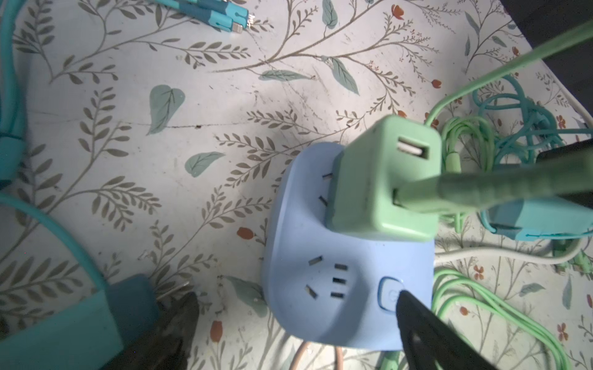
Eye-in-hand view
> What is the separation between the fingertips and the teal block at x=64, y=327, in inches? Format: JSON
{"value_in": 3.3}
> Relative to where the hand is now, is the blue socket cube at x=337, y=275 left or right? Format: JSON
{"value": "right"}
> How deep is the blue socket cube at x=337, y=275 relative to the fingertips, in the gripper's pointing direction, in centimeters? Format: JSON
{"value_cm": 1.4}
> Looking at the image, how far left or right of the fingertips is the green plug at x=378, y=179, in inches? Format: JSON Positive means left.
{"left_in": -1.1}
